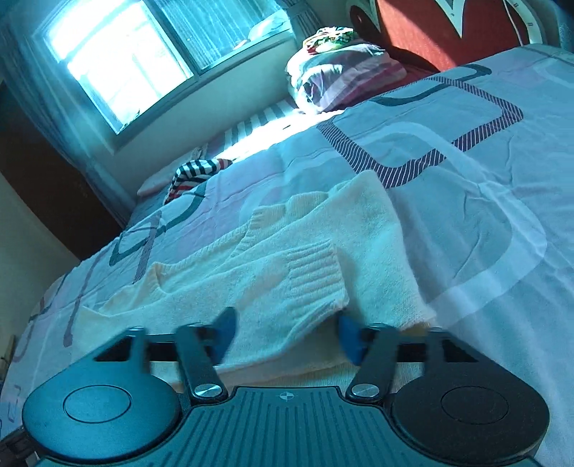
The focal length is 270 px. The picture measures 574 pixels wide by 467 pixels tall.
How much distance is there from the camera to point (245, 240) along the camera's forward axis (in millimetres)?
262

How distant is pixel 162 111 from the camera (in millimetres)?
1622

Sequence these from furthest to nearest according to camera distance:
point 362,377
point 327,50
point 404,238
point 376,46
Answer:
point 327,50 → point 376,46 → point 404,238 → point 362,377

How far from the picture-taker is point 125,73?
4.738ft

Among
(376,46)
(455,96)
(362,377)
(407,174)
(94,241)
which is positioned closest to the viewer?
(362,377)

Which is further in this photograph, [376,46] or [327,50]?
[327,50]

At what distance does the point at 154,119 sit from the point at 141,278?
180.6cm

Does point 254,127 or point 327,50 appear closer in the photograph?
point 327,50

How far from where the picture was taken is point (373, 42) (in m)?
1.24

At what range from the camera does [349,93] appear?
41.28 inches

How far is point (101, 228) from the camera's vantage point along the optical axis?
2.00 metres

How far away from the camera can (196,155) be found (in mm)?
1616

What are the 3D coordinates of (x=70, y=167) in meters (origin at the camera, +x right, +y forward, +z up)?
(-1.775, 1.575, 0.655)

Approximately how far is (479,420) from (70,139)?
2.32 meters

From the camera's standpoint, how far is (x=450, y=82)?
31.3 cm

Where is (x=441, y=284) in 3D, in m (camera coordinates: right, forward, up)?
(0.100, 0.152, -0.024)

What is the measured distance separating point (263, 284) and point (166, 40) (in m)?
2.04

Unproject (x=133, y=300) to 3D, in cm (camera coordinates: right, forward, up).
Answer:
(-19.8, 29.8, -6.8)

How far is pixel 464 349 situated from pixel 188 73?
6.919ft

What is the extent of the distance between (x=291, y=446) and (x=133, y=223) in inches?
64.88

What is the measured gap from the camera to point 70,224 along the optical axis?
193.6cm

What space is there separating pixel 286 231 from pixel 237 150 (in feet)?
3.85

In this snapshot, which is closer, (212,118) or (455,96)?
(455,96)
